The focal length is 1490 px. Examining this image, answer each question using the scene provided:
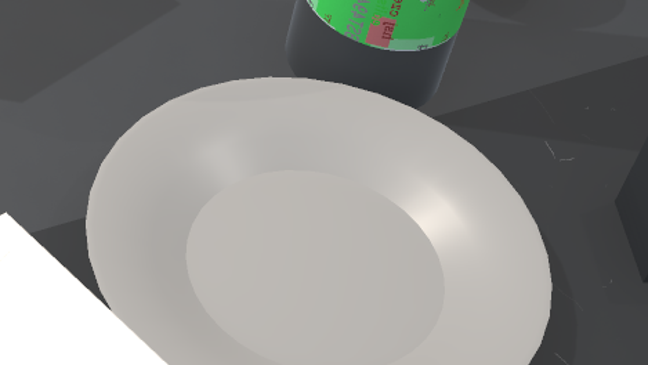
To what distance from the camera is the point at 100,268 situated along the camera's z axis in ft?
1.85

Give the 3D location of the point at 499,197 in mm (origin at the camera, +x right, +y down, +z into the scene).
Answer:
(75, 6, 640)

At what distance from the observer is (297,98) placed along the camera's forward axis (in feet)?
2.15

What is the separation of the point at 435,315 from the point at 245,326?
3.14 inches

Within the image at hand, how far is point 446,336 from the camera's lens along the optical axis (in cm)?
59.5

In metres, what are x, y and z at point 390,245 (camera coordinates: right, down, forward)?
(0.028, 0.026, 0.626)

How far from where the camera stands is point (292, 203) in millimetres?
631

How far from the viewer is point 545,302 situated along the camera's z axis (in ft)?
1.97

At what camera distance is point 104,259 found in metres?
0.57

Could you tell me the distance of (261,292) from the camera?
594 millimetres

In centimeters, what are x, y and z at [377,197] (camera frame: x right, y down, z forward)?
(2.3, 0.6, 64.5)

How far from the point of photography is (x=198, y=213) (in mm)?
616

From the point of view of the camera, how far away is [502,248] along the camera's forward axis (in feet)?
2.05
